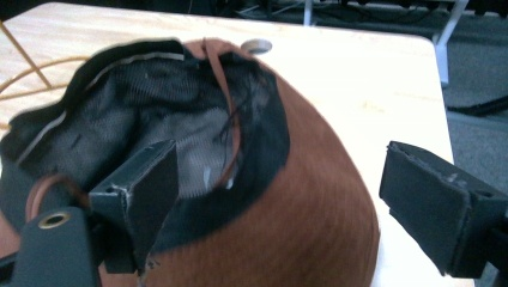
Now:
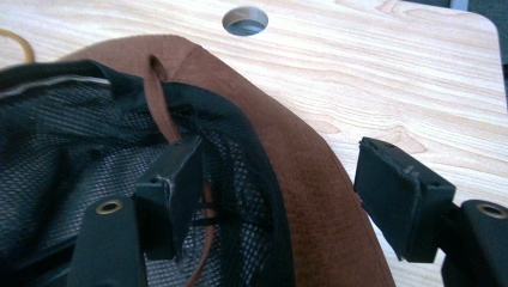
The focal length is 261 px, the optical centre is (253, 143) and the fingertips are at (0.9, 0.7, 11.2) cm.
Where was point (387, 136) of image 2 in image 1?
[359, 105]
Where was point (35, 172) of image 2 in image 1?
[119, 123]
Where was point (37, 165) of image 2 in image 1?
[122, 119]
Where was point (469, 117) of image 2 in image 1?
[414, 94]
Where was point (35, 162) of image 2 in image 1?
[121, 116]
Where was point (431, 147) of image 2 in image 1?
[388, 110]
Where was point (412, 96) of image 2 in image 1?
[376, 83]
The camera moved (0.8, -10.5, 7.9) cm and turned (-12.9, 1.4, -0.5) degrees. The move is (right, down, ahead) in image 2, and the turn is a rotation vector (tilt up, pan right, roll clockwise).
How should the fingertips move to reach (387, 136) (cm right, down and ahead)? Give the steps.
Match in image 1: (359, 105)
Lens distortion: small
Corrected for the turn = (359, 105) rotated by (12.9, -1.4, 0.5) degrees = (358, 44)
Shift in y = 44 - 136 = -92 px
Pixels from centre = 44 - 143 = -99 px
Depth = (focal length * move down - pixels from centre * move ahead) / shift = (261 * (-10.5) - (-99) * 7.9) / (-92) = (-2740.5 - (-782.1)) / (-92) = -1958.4 / (-92) = 21.3 cm
Right of the camera = (x - centre x) * depth / focal length = (387 - 253) * 21.3 / 261 = 10.9 cm
Down from the camera = (y - centre y) * depth / focal length = (136 - 143) * 21.3 / 261 = -0.6 cm
From the fingertips = (right, down, depth) - fingertips = (10.9, -0.6, 21.3) - (0.9, 0.7, 11.2) = (10.0, -1.3, 10.1) cm
Is that point where the fingertips would close? no
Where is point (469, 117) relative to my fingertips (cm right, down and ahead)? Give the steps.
Match in image 1: (414, 94)
Lens distortion: small
Corrected for the turn = (414, 94) rotated by (12.9, -1.4, 0.5) degrees = (417, 32)
Shift in y = 32 - 117 = -85 px
Pixels from centre = 32 - 143 = -111 px
Depth = (focal length * move down - pixels from centre * move ahead) / shift = (261 * (-10.5) - (-111) * 7.9) / (-85) = (-2740.5 - (-876.9)) / (-85) = -1863.6 / (-85) = 21.9 cm
Right of the camera: about 18.3 cm
Down from the camera: about -2.2 cm
From the fingertips = (right, down, depth) - fingertips = (18.3, -2.2, 21.9) - (0.9, 0.7, 11.2) = (17.4, -2.9, 10.7) cm
Is that point where the fingertips would close? no
